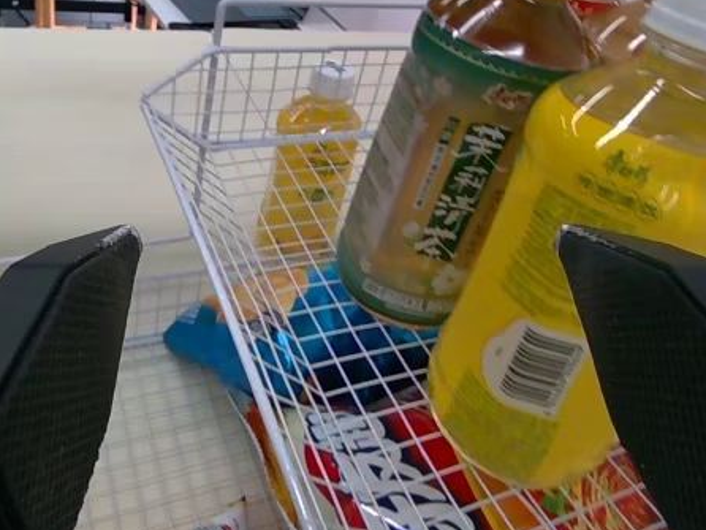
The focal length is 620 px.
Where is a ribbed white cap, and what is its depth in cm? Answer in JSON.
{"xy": [331, 81], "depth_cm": 39.1}
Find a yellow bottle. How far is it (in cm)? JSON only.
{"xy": [299, 212], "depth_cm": 42.2}
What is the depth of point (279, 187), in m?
0.407
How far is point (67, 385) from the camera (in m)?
0.071
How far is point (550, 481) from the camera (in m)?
0.186
